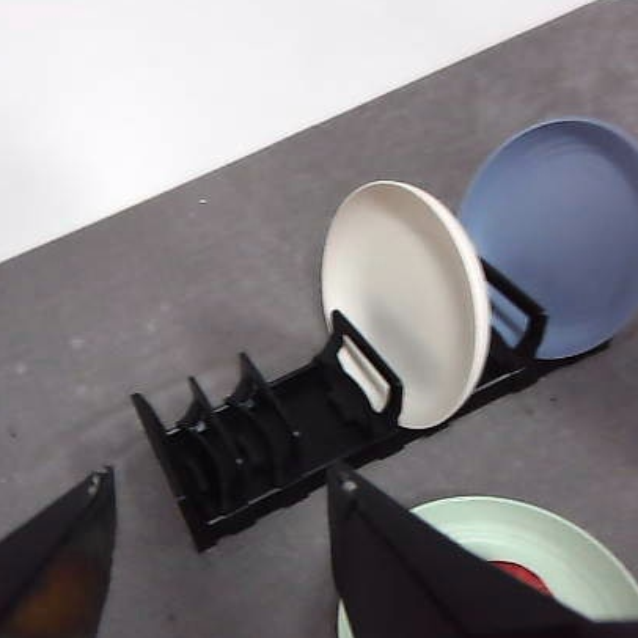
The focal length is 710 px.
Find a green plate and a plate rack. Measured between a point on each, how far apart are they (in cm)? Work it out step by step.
Green plate: at (564, 536), depth ~ 50.8 cm
Plate rack: at (274, 437), depth ~ 61.1 cm
Offset across the image ~ 20.6 cm
Depth offset = 61.1 - 50.8 = 10.3 cm
Straight-line distance = sqrt(offset across the image**2 + depth offset**2) = sqrt(20.6**2 + 10.3**2) = 23.0 cm
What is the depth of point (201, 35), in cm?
82.3
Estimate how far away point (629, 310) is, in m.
0.547
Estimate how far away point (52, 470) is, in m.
0.662
